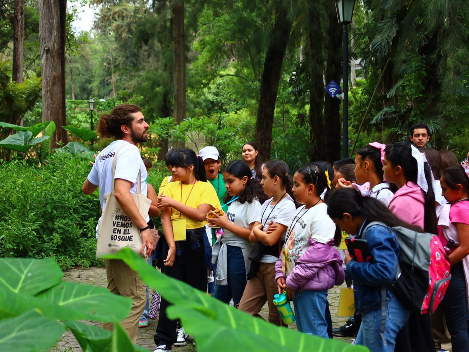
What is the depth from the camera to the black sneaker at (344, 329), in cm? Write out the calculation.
Edges: (332, 329), (355, 329)
True span across the line of sight ≈ 24.3 cm
Span in pixels = 355 − 332 = 23 px
Focal length ≈ 510 px
Depth = focal length × true span / span in pixels = 510 × 24.3 / 23 = 538.8 cm
